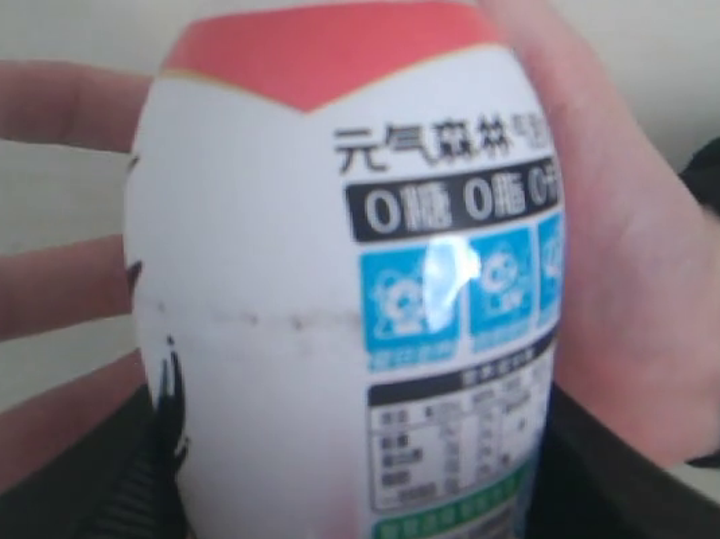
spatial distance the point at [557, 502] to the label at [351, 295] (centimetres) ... 4.6
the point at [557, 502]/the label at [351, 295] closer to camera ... label at [351, 295]
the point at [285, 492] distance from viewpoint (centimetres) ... 7.9
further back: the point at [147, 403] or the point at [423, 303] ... point at [147, 403]
